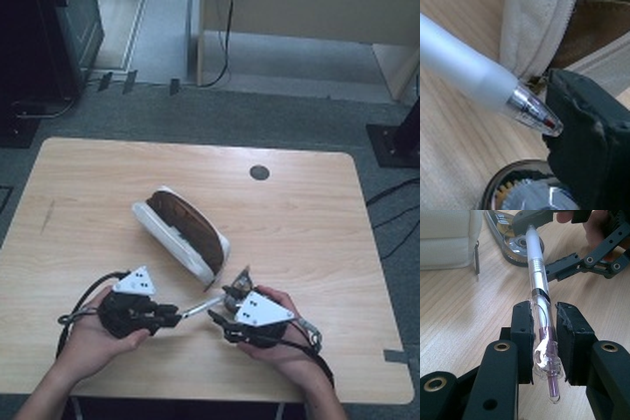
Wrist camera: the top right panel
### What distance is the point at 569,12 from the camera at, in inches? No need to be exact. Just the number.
5

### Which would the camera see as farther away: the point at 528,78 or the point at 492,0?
point at 492,0

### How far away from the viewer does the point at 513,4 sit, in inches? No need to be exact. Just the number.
5

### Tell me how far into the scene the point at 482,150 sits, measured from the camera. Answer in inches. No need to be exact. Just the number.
6

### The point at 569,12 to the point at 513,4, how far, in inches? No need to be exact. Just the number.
1

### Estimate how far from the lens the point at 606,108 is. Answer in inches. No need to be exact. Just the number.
3

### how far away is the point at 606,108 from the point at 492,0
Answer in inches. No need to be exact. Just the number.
6

